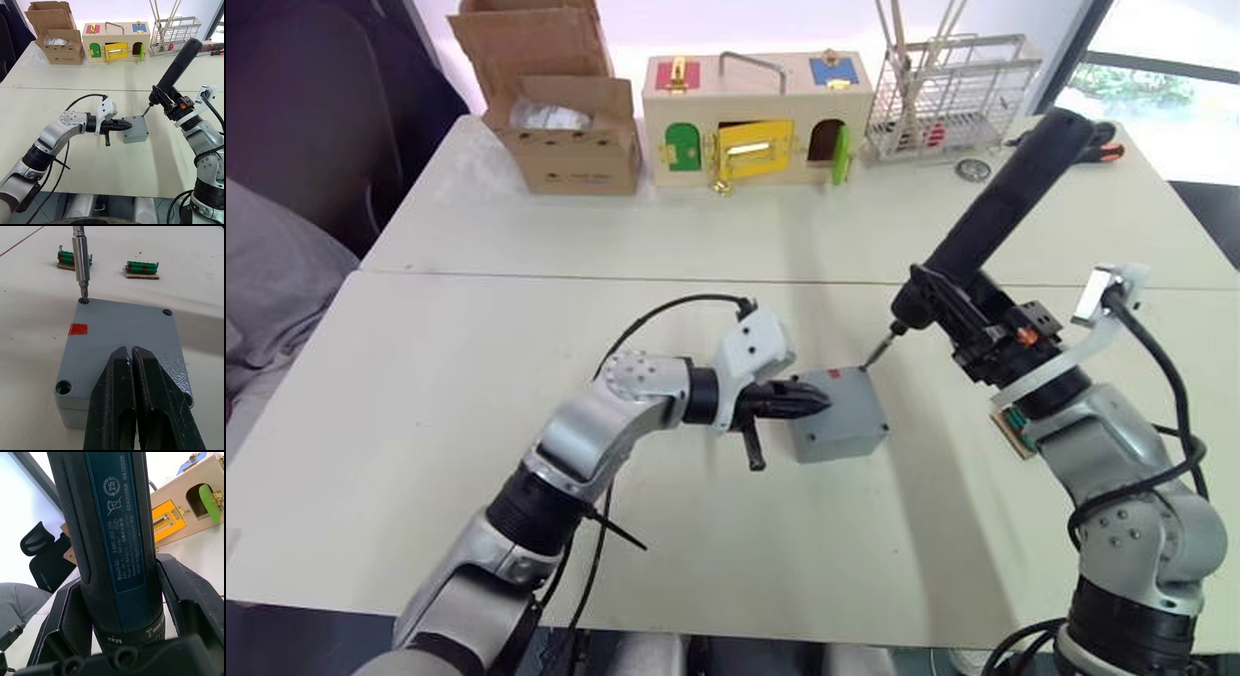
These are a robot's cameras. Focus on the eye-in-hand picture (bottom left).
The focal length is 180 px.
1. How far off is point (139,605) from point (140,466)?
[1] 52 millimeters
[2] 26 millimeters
[1]
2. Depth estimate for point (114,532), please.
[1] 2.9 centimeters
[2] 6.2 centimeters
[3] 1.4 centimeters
[2]
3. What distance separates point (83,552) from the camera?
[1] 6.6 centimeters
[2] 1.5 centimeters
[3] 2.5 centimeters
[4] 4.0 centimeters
[1]
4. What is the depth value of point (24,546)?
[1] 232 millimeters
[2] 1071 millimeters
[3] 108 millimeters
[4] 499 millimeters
[2]
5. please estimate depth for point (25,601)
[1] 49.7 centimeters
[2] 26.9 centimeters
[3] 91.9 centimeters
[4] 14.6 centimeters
[3]
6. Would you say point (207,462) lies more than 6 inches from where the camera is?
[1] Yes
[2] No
[1]
